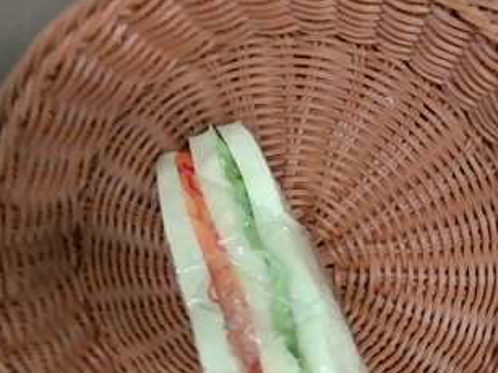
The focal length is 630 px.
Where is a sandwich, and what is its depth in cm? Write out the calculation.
Pixel: (257, 307)
Endpoints: (192, 325), (328, 279)
Apparent span = sqrt((328 - 192)^2 + (325 - 279)^2) = 144 px
Physical span: about 5.2 cm
Distance from the camera = focal length * physical span / apparent span = 630 * 5.2 / 144 = 22.8 cm
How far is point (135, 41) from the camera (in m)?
0.272
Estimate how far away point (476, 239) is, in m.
0.299
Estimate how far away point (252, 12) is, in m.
0.276
